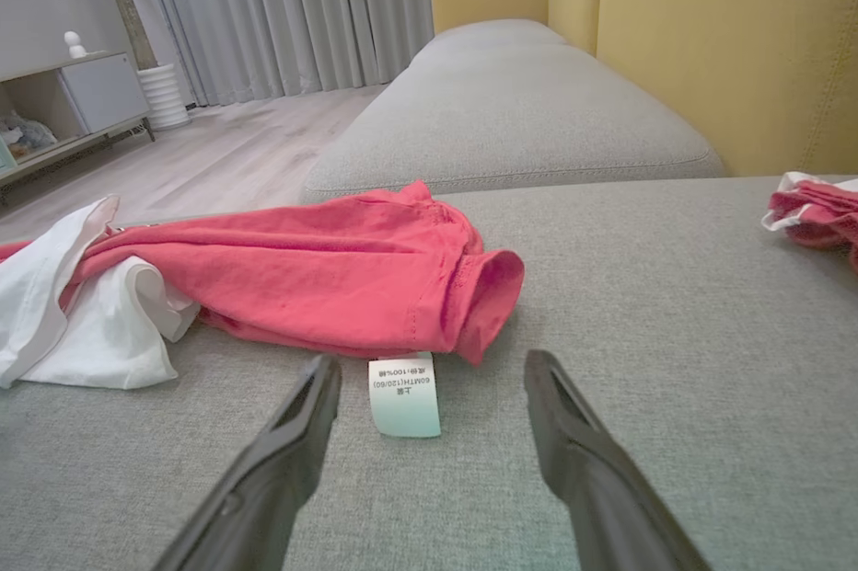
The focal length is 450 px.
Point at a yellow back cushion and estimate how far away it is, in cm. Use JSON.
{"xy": [832, 66], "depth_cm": 41.2}
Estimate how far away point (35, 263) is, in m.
0.25
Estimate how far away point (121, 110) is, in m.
2.40
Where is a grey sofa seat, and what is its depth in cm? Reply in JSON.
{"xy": [504, 114], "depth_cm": 64.1}
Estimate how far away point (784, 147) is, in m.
0.48
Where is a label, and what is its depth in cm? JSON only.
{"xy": [402, 388], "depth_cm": 17.2}
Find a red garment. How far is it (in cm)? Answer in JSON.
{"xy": [357, 275], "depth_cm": 22.6}
